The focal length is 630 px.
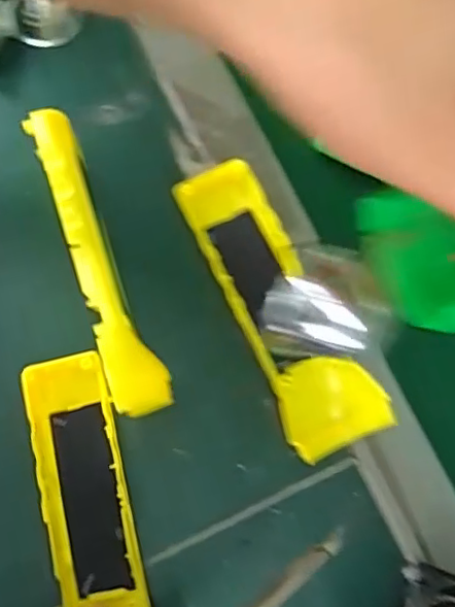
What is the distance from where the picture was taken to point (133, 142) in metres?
0.369

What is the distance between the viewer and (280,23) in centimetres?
15.2

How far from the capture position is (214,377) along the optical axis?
1.132ft

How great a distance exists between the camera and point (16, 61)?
365 mm

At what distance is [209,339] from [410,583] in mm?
160

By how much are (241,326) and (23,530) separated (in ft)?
0.523

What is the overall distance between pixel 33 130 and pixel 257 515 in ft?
0.767

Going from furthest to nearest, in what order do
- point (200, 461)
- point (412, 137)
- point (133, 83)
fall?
point (133, 83) > point (200, 461) > point (412, 137)

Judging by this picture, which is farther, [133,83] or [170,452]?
[133,83]

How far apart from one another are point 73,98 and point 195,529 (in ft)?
0.835

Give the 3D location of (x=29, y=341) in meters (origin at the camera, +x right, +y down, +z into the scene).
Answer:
(-0.117, 0.022, 0.359)

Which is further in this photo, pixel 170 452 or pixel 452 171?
pixel 170 452

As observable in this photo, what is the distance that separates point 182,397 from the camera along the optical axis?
0.349m

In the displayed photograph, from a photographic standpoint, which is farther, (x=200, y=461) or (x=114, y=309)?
(x=200, y=461)

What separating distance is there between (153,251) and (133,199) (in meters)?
0.034

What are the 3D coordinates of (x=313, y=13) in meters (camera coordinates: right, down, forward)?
(0.019, -0.067, 0.149)

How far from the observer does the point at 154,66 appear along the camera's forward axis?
0.374 metres

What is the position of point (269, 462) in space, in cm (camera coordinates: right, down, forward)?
(2.1, 8.4, 33.7)

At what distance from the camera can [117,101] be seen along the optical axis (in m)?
0.373

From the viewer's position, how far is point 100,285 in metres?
0.303

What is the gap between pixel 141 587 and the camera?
29.4 centimetres

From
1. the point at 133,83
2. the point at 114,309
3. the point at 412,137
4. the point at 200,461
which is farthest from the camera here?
the point at 133,83

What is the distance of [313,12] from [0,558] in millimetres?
298
